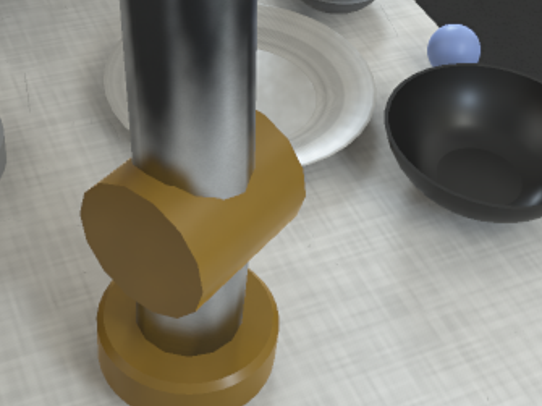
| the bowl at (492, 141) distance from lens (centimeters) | 78 |
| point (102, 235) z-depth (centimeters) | 53 |
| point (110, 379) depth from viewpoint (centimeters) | 60 |
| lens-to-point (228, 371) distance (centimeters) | 58 |
